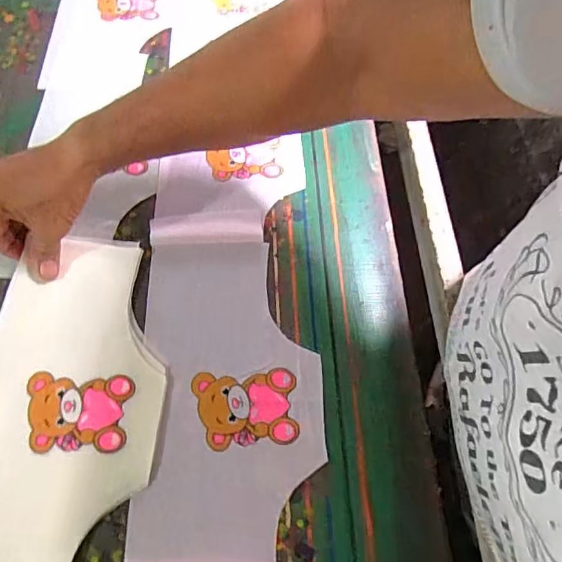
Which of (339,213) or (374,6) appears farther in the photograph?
(339,213)

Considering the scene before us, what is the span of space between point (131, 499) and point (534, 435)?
0.28 metres

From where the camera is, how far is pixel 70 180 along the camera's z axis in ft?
1.20

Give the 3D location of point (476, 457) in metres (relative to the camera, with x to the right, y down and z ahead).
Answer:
(0.119, 0.108, 0.328)

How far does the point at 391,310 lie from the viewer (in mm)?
472

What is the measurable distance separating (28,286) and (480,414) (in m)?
0.38

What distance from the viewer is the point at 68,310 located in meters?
0.42

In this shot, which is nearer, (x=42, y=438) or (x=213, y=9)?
(x=42, y=438)

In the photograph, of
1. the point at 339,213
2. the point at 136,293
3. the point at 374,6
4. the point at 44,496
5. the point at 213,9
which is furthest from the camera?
the point at 213,9

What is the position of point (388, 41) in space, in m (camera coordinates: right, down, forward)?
(0.067, -0.151, 0.295)

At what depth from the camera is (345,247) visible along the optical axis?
48.6cm

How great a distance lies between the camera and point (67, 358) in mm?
405

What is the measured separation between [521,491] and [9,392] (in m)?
0.37

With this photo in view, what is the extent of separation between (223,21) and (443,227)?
1.288 ft

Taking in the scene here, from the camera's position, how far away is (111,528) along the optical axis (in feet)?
1.20

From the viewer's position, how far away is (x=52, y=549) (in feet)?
1.17

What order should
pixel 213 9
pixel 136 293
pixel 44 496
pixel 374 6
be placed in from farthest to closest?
1. pixel 213 9
2. pixel 136 293
3. pixel 44 496
4. pixel 374 6

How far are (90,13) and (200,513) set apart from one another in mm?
606

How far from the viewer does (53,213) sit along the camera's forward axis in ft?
1.25

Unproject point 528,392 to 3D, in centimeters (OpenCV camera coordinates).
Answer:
(12.8, 5.6, 27.6)

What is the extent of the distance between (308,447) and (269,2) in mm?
568

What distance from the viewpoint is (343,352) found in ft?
1.47
